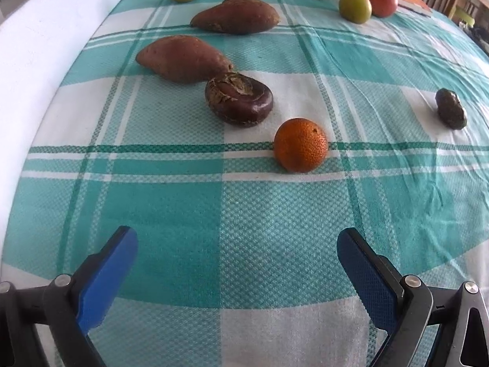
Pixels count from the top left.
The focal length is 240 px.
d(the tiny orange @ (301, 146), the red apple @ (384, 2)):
35 cm
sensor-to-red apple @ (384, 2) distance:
28 cm
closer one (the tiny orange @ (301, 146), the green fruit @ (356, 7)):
the tiny orange
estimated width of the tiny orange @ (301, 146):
3 cm
